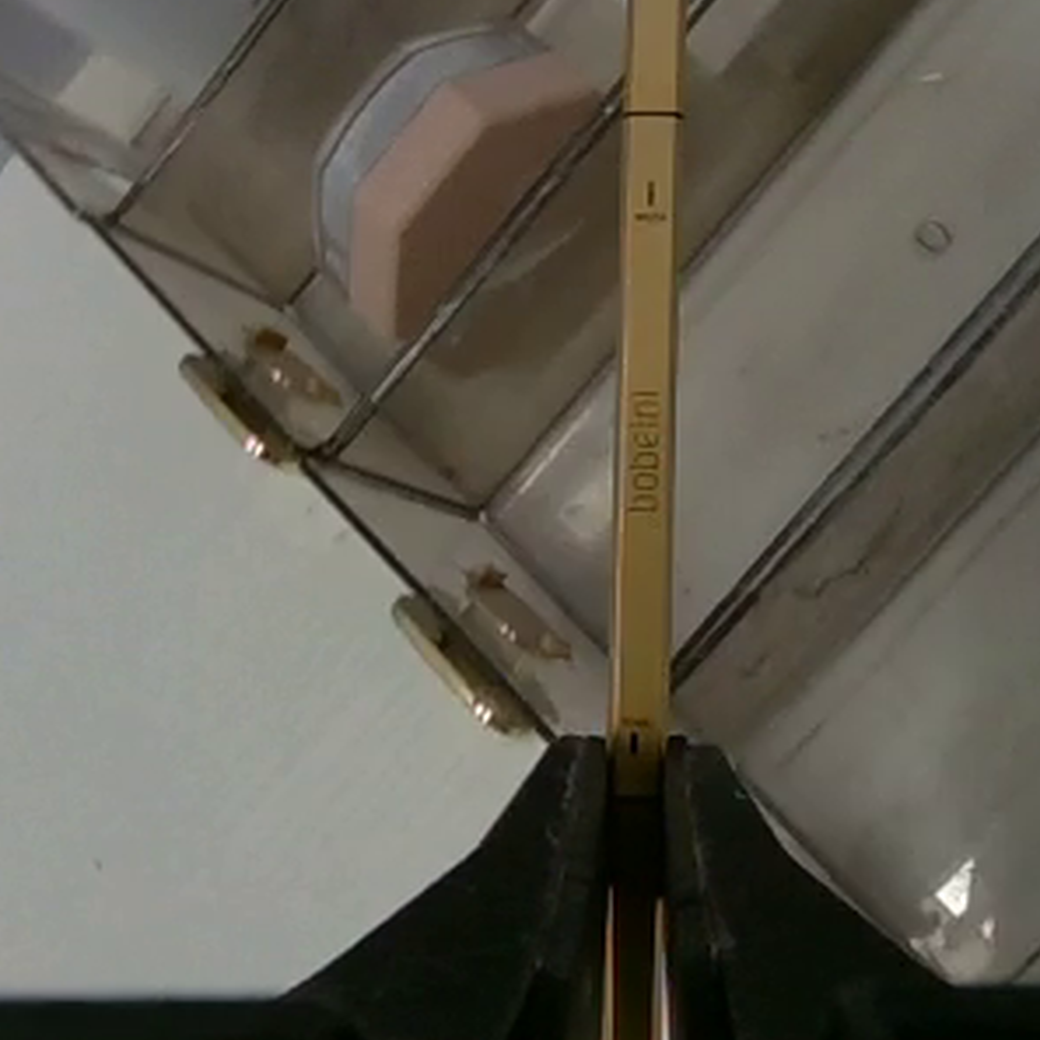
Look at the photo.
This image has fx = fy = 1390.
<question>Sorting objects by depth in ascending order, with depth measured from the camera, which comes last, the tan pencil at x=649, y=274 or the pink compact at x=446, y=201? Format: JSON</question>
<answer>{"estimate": "the pink compact"}</answer>
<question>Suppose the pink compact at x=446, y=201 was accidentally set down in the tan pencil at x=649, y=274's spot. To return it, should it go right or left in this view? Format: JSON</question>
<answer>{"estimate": "left"}</answer>
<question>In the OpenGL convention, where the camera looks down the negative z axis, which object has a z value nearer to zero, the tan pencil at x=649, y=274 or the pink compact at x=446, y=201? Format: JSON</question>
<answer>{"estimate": "the tan pencil"}</answer>
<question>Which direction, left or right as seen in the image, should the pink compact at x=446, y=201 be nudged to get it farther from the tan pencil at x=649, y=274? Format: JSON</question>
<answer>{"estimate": "left"}</answer>
